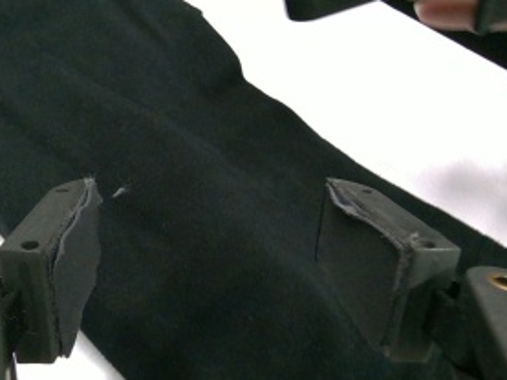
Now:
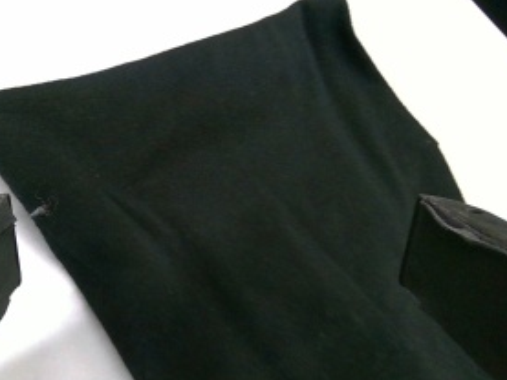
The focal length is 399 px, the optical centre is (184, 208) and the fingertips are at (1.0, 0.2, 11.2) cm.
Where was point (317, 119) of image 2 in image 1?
[96, 12]
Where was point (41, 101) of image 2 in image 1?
out of view
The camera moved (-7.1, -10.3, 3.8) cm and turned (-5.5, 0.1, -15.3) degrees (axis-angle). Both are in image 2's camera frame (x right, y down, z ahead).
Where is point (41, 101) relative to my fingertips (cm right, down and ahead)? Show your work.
In image 1: out of view, so can't triangulate
Estimated depth ≈ 12.8 cm
Right of the camera = (x - centre x) · depth / focal length = (41 - 184) · 12.8 / 399 = -4.6 cm
Down from the camera = (y - centre y) · depth / focal length = (101 - 208) · 12.8 / 399 = -3.4 cm
From the fingertips = (right, down, depth) - fingertips = (-4.6, -3.4, 12.8) - (1.0, 0.2, 11.2) = (-5.6, -3.6, 1.6) cm
Between the fingers? no
